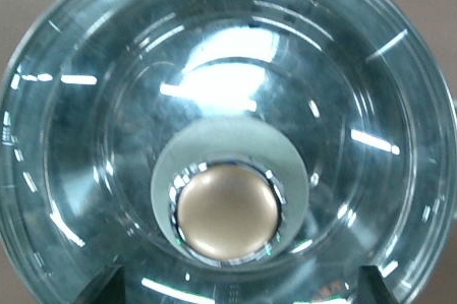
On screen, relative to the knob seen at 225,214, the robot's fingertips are lower.
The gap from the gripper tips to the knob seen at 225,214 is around 1.3 in.
